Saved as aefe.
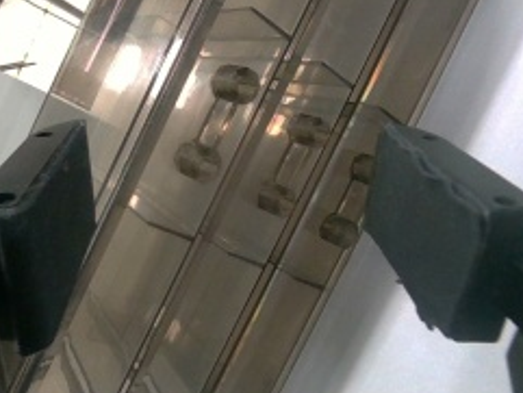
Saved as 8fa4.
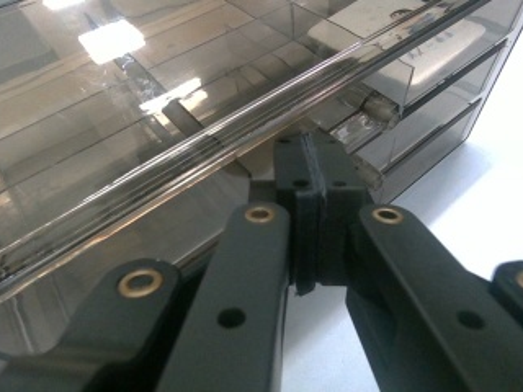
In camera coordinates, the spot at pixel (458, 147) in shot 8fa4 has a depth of 21.2cm.
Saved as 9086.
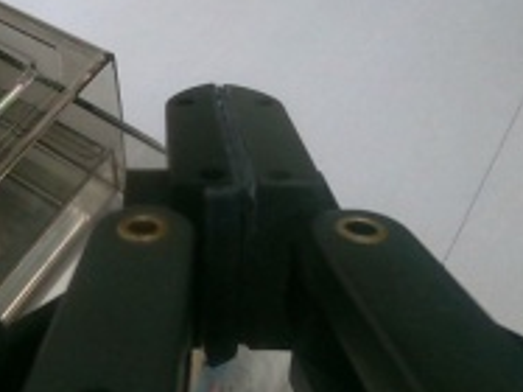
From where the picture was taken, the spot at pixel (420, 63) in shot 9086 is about 26.2cm away.
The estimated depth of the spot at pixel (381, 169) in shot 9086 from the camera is 23.3cm.
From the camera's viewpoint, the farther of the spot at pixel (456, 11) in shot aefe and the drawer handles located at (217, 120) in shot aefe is the spot at pixel (456, 11) in shot aefe.
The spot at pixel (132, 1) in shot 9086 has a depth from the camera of 26.2cm.
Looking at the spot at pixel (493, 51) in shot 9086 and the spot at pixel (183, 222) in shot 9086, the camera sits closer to the spot at pixel (183, 222) in shot 9086.
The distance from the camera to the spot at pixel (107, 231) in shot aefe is 13.4cm.
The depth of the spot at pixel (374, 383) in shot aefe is 17.0cm.
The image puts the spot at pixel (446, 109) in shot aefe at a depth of 19.0cm.
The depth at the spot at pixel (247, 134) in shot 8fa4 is 9.8cm.
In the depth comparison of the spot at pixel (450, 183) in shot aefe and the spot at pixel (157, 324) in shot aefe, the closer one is the spot at pixel (450, 183) in shot aefe.
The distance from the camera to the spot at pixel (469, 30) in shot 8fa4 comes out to 14.0cm.
